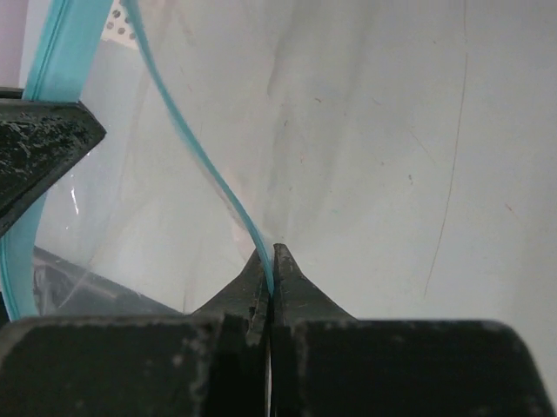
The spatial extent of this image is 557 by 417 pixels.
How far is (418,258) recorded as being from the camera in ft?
0.964

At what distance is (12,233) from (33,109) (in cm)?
4.3

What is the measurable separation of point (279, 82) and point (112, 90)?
0.832 feet

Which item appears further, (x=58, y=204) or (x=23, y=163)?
(x=58, y=204)

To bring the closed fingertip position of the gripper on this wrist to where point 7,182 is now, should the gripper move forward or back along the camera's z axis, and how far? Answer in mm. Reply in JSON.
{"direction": "back", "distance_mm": 45}

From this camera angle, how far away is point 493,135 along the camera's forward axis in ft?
0.886

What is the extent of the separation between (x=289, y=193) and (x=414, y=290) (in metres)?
0.138

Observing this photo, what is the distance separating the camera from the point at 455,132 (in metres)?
0.282

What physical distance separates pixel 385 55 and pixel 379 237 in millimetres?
151

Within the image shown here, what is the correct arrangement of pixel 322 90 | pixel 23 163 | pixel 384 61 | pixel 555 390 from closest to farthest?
pixel 23 163 < pixel 555 390 < pixel 384 61 < pixel 322 90

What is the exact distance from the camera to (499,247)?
0.266m

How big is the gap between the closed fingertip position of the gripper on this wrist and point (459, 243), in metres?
0.190

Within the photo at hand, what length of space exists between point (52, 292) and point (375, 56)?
1.760 feet

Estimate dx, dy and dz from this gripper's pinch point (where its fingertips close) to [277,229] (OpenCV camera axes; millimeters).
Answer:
(1, 3, 209)

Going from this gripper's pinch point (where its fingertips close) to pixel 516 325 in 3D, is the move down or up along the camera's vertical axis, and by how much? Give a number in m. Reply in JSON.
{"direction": "down", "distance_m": 0.064}

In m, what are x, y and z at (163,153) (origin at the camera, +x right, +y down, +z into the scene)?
(-0.135, -0.065, 0.436)

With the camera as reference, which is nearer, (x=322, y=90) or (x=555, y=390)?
(x=555, y=390)

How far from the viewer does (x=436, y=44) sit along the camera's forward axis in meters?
0.290

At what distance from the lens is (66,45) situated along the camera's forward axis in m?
0.101

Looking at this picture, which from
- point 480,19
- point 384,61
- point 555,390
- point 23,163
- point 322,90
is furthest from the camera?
point 322,90

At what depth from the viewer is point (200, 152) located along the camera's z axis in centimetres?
40.7

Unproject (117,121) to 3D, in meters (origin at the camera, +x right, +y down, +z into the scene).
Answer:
(-0.207, -0.113, 0.478)

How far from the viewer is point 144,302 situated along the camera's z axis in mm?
449

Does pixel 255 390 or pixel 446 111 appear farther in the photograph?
pixel 446 111

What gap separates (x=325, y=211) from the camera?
334 mm

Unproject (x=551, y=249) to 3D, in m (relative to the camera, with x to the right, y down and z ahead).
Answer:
(0.183, 0.028, 0.252)

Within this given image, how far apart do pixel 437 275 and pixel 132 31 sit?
0.413 m
